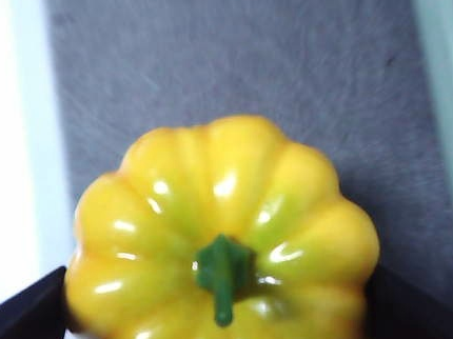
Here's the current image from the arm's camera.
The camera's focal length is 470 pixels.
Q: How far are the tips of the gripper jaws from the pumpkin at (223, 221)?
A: I estimate 2.2cm.
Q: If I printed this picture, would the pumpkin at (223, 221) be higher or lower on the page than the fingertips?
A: The pumpkin at (223, 221) is higher in the picture.
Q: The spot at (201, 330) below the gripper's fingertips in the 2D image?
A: Yes.
